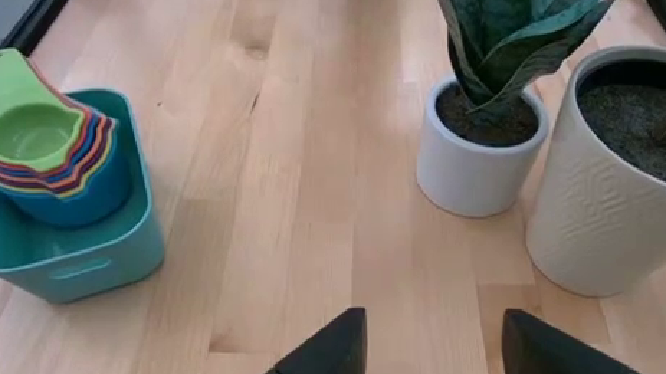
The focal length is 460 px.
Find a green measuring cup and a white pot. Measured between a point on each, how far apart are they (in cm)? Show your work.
Green measuring cup: pixel (30, 127), depth ≈ 30.7 cm
White pot: pixel (472, 174), depth ≈ 35.2 cm
Offset in the image plane ≈ 30.5 cm
Depth offset = 35.2 − 30.7 = 4.5 cm
Total distance = √(offset in the image plane² + depth offset²) = √(30.5² + 4.5²) = 30.8 cm
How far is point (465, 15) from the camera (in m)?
0.287
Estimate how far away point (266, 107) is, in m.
0.450
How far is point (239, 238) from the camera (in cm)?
36.1
